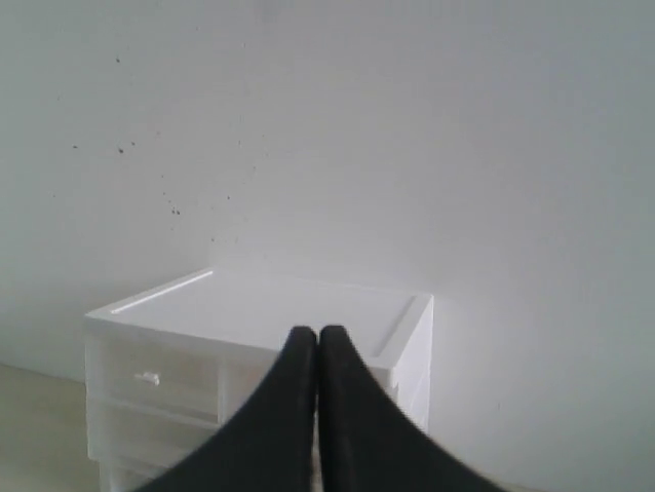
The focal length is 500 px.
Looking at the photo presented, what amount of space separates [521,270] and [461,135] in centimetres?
18.4

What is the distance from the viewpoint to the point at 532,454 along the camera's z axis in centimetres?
67.9

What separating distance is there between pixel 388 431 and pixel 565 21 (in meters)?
0.616

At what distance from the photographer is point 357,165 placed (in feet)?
2.218

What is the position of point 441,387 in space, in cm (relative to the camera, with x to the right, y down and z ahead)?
(15.6, 19.3, 70.3)

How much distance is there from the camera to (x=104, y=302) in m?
0.875

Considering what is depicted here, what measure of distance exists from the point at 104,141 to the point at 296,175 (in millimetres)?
334

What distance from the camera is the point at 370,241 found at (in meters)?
0.694

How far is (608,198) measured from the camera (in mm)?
587

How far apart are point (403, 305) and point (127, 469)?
37.5 centimetres

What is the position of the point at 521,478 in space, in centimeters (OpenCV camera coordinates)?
(25.6, 30.7, 69.1)

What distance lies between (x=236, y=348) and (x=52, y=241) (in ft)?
1.822

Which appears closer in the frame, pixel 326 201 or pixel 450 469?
pixel 450 469

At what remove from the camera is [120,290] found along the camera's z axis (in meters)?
0.857

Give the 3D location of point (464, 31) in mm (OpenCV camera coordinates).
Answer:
(163, -256, 598)

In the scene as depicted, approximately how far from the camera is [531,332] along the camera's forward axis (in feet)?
2.125

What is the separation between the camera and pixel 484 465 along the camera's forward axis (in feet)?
2.313

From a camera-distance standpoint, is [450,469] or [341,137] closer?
[450,469]

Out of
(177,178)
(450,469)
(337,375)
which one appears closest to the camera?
(450,469)

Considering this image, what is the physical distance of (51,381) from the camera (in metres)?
0.942

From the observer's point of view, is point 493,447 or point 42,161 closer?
point 493,447

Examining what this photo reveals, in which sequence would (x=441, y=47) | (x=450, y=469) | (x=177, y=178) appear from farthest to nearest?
1. (x=177, y=178)
2. (x=441, y=47)
3. (x=450, y=469)

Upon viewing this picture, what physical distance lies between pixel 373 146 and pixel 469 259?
0.193 meters
